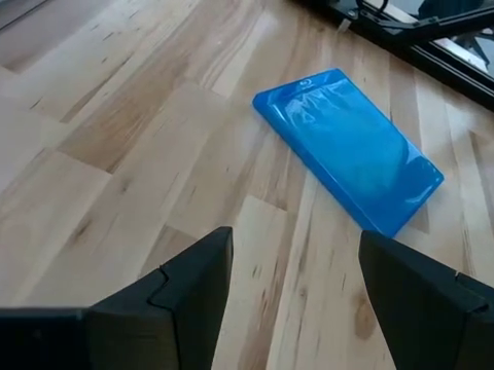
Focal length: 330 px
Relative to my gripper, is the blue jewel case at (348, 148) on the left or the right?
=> Right
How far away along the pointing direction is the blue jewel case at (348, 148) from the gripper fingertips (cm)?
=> About 21 cm
